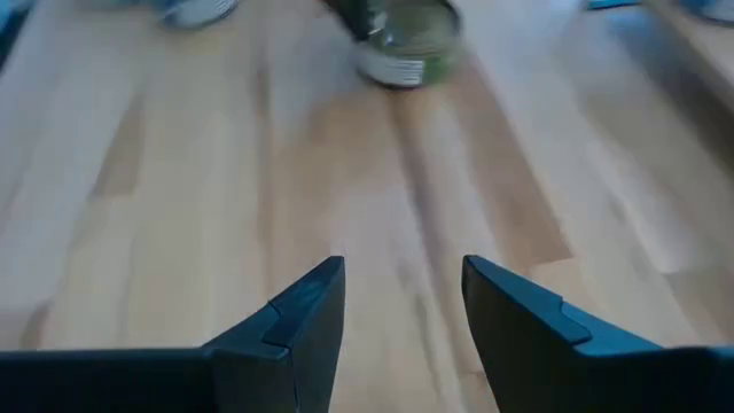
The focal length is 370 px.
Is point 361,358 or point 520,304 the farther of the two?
point 361,358

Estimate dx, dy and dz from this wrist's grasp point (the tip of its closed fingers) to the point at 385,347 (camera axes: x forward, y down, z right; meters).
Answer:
(0.089, 0.056, -0.004)

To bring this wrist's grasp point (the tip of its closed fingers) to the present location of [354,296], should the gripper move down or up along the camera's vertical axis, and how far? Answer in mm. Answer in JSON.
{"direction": "down", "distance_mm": 32}

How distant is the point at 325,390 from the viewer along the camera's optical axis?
0.264 feet

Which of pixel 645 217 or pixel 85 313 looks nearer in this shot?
pixel 85 313

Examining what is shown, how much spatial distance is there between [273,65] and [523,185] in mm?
220

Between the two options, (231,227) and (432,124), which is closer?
(231,227)

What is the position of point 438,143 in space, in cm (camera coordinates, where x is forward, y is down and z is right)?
(26.5, -4.5, 4.6)

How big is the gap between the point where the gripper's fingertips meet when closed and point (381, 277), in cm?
11.1

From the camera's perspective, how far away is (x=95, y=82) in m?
0.306

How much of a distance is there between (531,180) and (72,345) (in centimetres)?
29.0

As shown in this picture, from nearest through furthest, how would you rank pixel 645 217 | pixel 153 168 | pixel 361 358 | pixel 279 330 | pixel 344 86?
pixel 279 330 < pixel 361 358 < pixel 645 217 < pixel 153 168 < pixel 344 86

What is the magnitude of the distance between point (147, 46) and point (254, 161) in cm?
17.4

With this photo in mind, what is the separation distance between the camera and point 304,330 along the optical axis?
0.210 ft

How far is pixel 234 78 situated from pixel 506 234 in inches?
9.56

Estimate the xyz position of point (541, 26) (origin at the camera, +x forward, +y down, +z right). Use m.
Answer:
(0.329, -0.160, 0.149)

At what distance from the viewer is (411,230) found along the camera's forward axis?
23.2cm

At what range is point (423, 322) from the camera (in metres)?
0.204

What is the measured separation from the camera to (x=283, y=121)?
0.280 metres

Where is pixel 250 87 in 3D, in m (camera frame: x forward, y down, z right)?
(0.299, -0.096, -0.099)

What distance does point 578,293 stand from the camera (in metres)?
0.210

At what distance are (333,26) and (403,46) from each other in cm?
9.2

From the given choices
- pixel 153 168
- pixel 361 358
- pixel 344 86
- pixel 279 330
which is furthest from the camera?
pixel 344 86

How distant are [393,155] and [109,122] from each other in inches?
8.66

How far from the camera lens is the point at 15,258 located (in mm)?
227

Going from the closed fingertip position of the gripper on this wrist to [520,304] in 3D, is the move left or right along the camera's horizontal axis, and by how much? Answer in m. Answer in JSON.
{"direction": "right", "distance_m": 0.018}

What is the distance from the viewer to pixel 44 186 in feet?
0.833
